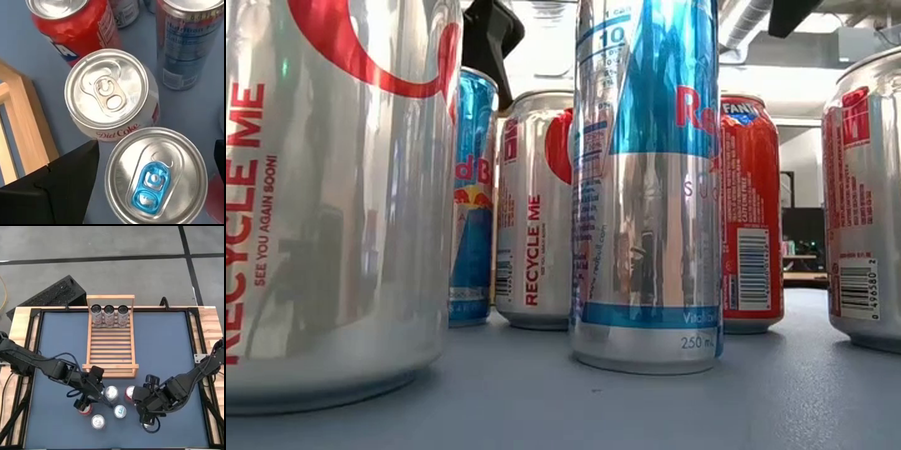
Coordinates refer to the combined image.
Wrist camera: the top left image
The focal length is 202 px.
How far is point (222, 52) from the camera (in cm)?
25.6
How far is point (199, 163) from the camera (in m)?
0.10
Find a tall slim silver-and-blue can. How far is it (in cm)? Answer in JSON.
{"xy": [190, 40], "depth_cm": 15.0}
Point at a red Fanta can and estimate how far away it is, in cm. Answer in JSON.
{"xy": [71, 25], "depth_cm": 15.3}
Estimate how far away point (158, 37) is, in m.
0.17
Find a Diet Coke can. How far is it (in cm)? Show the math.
Location: (113, 93)
Edges: (70, 112), (151, 75)
Span in pixels = sqrt((151 - 70)^2 + (112 - 75)^2) = 89 px
Real span: about 5.7 cm
Depth = focal length * real span / span in pixels = 202 * 5.7 / 89 = 12.9 cm
